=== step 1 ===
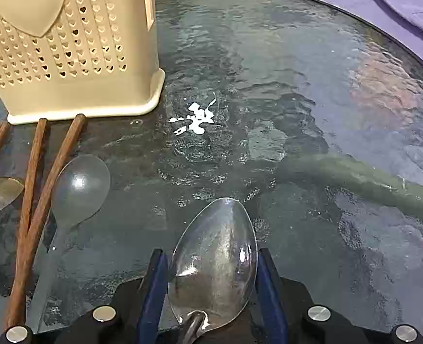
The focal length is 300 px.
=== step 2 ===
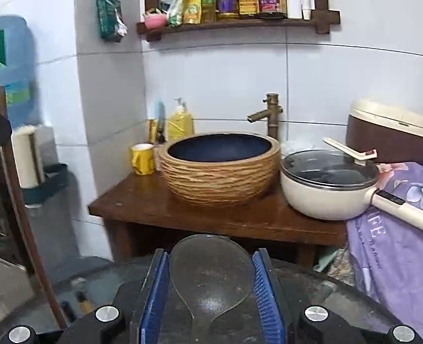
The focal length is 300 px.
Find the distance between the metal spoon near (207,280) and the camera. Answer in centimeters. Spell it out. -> Twelve centimetres.
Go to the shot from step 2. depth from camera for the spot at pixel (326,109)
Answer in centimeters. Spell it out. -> One hundred five centimetres.
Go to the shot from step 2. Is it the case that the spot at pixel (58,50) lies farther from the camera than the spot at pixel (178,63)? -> No.
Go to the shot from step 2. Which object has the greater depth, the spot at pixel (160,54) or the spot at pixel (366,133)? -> The spot at pixel (160,54).
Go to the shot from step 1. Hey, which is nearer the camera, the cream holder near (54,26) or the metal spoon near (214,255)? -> The metal spoon.
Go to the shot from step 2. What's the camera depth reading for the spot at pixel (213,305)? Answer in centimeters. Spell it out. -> Twelve centimetres.
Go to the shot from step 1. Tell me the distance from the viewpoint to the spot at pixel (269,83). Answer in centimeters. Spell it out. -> Twenty-three centimetres.
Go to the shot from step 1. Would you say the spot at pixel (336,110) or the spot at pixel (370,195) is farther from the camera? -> The spot at pixel (336,110).
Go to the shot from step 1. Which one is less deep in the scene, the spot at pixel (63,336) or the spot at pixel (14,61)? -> The spot at pixel (63,336).
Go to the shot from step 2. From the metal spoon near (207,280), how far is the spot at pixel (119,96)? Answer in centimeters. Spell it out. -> One hundred six centimetres.
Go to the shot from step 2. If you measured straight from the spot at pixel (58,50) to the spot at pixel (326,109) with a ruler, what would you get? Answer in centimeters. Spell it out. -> Ninety-seven centimetres.
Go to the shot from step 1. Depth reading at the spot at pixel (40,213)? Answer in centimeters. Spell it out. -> Fourteen centimetres.
